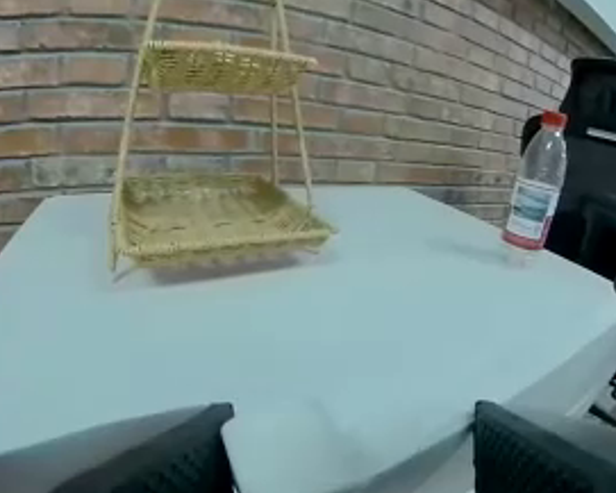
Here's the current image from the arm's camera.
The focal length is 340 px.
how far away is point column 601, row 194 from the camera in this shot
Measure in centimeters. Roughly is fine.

63 centimeters

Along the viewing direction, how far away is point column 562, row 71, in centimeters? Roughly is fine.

97 centimeters

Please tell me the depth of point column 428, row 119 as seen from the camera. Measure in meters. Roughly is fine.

0.82 meters

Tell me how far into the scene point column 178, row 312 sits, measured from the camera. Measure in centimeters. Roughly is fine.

30 centimeters

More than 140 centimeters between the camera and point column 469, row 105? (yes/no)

no

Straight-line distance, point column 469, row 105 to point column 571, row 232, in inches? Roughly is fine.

18 inches

